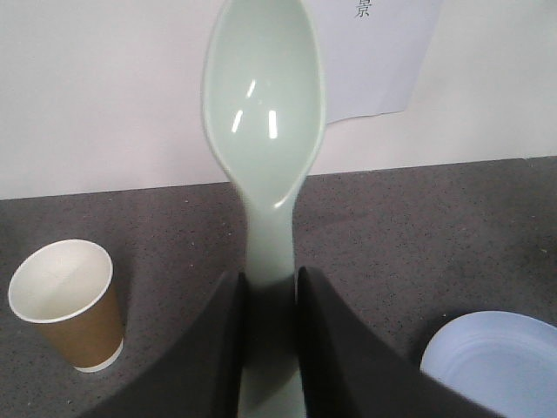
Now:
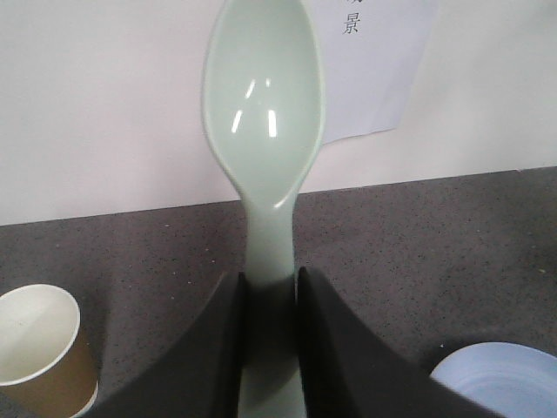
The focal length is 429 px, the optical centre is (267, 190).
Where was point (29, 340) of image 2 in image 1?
[62, 292]
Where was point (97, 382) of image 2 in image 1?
[123, 336]
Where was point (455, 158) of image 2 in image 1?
[463, 144]
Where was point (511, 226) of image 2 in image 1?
[515, 210]
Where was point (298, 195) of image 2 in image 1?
[311, 177]
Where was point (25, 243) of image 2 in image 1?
[55, 213]
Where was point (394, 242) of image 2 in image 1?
[402, 221]
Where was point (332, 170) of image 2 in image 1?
[344, 153]
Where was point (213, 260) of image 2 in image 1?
[229, 233]
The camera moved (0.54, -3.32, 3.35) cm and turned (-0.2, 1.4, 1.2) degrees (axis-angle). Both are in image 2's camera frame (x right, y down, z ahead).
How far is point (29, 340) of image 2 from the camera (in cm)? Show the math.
Match in image 1: (62, 292)
Lens distortion: small
With the camera's turn undone = (62, 292) rotated by (0.2, -1.4, -1.2) degrees = (51, 296)
Parallax in y = 296 - 340 = -44 px
Pixels from centre = 296 - 190 = 106 px
Depth = (focal length * move down - pixels from centre * move ahead) / parallax = (429 * (-3.32) - 106 * 3.35) / (-44) = (-1424.28 - 355.1) / (-44) = -1779.38 / (-44) = 40.4 cm
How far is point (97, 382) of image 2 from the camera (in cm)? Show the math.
Match in image 1: (123, 336)
Lens distortion: small
With the camera's turn undone = (123, 336) rotated by (0.2, -1.4, -1.2) degrees = (115, 339)
Parallax in y = 339 - 382 = -43 px
Pixels from centre = 339 - 190 = 149 px
Depth = (focal length * move down - pixels from centre * move ahead) / parallax = (429 * (-3.32) - 149 * 3.35) / (-43) = (-1424.28 - 499.15) / (-43) = -1923.43 / (-43) = 44.7 cm
